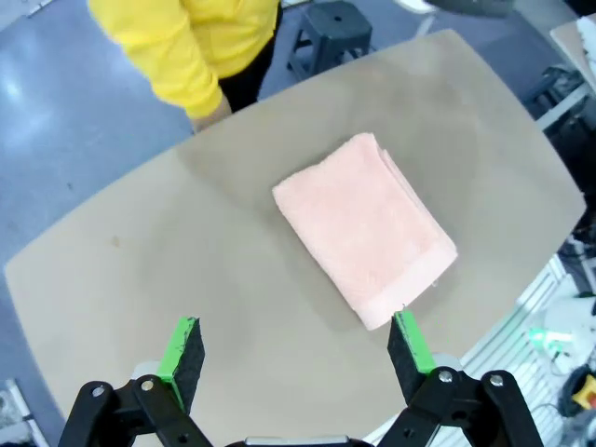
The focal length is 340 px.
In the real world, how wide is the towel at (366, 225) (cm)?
24.8cm
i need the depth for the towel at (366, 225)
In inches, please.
19.6in
